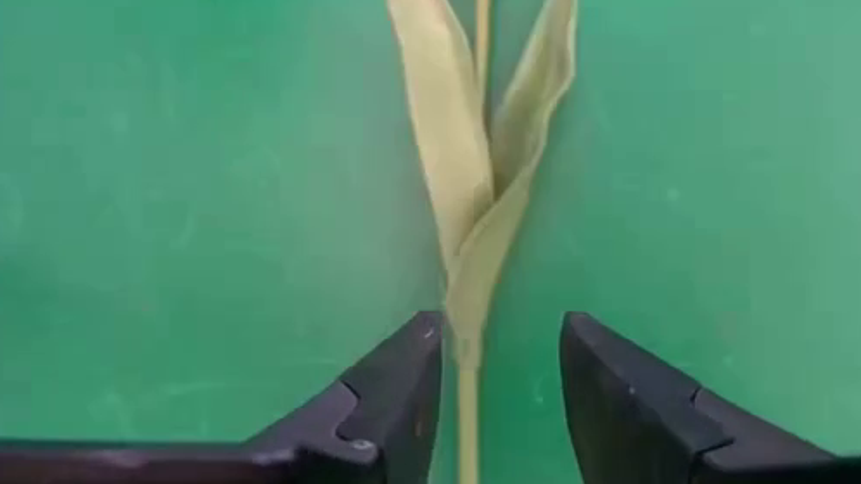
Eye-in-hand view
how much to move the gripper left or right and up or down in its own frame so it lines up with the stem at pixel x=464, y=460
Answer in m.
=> Move 0.007 meters left and 0.047 meters down.
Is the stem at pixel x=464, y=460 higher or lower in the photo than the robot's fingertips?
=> The stem at pixel x=464, y=460 is lower in the photo.
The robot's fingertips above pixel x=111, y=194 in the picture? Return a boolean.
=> False.
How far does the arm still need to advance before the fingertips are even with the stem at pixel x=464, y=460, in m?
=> I'd say 0.020 meters.
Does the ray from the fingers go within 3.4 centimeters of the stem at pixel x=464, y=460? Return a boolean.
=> false
